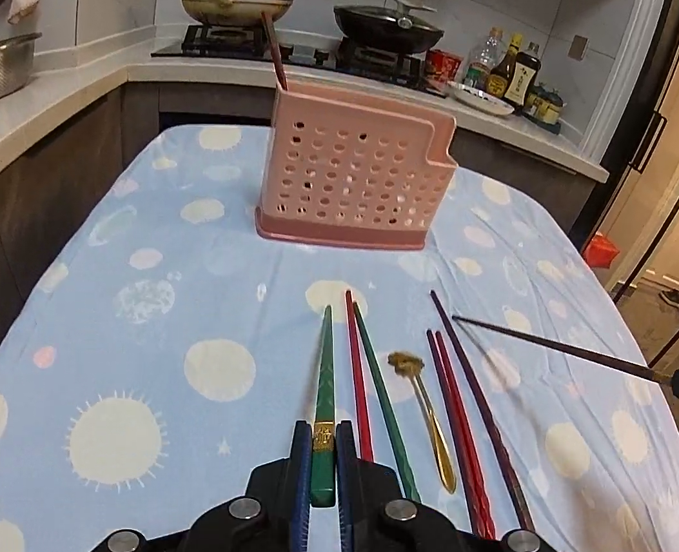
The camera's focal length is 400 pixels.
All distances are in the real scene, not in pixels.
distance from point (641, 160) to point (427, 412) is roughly 120.8 cm
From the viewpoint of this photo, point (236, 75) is 78.0 cm away.
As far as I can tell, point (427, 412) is 26.9 cm from the camera.
